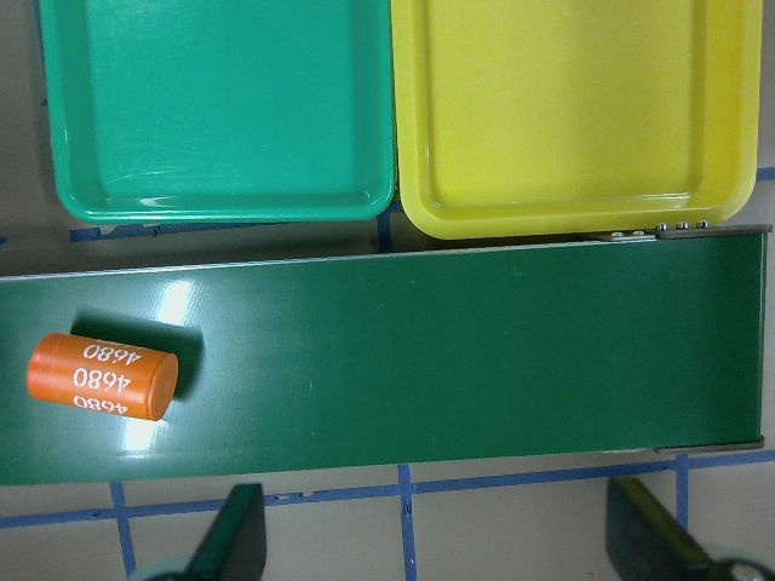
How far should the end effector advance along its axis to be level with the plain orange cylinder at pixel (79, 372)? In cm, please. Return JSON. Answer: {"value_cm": 21.0}
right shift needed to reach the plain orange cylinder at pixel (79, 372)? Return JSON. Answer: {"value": false}
